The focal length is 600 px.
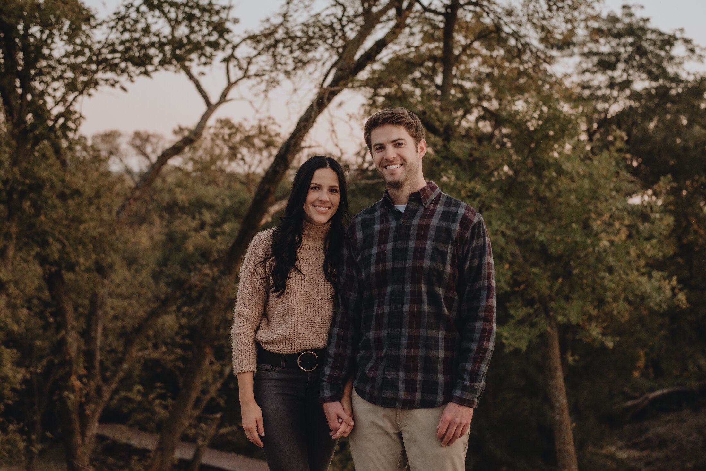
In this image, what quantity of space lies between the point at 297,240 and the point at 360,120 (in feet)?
18.2

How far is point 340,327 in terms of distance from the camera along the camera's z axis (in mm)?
2039

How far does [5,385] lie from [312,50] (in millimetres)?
5661

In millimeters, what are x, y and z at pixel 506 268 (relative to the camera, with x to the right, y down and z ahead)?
(2038, 444, 8023)

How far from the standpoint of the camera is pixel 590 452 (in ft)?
41.3

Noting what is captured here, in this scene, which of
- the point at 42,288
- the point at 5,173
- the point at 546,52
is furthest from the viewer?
the point at 42,288

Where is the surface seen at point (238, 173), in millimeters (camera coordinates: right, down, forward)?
(-2251, -1216, 11906)

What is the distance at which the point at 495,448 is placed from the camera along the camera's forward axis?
12.8 m

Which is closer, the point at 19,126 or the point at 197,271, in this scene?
the point at 19,126

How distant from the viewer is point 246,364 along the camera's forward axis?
6.78 feet

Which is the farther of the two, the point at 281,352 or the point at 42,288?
the point at 42,288

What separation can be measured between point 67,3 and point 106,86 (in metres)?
1.16

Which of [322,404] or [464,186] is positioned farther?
[464,186]

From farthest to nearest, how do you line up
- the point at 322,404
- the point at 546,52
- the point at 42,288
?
the point at 42,288 > the point at 546,52 > the point at 322,404

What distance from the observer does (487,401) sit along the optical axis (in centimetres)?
1412

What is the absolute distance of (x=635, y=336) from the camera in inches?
481

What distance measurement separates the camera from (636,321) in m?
12.5

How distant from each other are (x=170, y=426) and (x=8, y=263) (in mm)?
2735

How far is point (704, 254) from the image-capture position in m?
11.5

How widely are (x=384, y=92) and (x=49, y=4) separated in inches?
160

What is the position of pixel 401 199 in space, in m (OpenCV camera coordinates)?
(0.17, -0.12, 2.05)

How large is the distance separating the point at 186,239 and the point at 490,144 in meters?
11.6

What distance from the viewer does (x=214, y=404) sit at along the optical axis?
17375 mm
